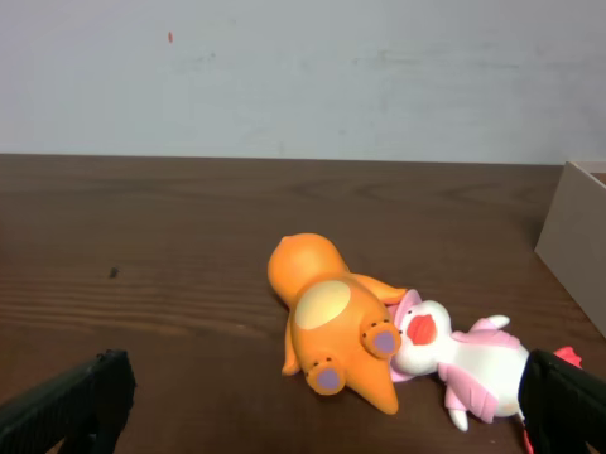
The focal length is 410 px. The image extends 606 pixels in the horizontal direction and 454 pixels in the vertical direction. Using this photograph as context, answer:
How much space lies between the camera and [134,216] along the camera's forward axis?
47.9cm

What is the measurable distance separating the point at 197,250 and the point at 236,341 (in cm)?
13.4

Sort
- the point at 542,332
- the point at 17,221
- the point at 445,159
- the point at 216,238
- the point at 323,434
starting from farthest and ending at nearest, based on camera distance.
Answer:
the point at 445,159 → the point at 17,221 → the point at 216,238 → the point at 542,332 → the point at 323,434

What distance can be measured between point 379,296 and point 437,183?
1.006 feet

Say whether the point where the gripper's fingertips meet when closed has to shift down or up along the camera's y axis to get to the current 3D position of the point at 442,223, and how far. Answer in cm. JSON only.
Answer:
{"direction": "up", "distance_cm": 3.8}

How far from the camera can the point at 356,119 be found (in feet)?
1.901

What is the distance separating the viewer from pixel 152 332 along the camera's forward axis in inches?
12.90

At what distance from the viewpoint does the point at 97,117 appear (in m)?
0.599

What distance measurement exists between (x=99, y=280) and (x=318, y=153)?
1.145 feet

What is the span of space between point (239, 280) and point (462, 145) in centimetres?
39.9

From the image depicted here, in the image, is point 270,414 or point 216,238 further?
point 216,238

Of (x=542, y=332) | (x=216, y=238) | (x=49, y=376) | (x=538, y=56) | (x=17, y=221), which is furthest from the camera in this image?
(x=538, y=56)

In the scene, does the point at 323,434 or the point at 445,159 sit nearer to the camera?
the point at 323,434

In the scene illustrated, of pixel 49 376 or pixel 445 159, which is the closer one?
pixel 49 376

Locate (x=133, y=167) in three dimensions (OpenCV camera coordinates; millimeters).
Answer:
(-241, -86, 594)

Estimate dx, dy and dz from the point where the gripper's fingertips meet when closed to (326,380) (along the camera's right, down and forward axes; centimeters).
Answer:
(1.1, 5.6, 14.3)

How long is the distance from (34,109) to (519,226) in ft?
2.189

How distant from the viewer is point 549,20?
49.4cm

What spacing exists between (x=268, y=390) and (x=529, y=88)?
1.697 ft

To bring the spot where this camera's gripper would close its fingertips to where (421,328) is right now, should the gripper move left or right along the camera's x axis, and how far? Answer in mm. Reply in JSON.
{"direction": "right", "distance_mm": 74}

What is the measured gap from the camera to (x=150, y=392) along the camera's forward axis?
0.281m

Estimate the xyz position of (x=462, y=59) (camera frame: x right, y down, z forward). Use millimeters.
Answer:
(210, -220, 527)

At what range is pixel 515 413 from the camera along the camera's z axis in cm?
24.9

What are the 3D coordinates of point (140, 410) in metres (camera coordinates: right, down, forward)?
(-0.105, 0.120, 0.270)

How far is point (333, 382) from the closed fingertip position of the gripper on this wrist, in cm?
15.7

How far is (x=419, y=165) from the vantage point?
593 mm

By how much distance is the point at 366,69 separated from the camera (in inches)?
21.32
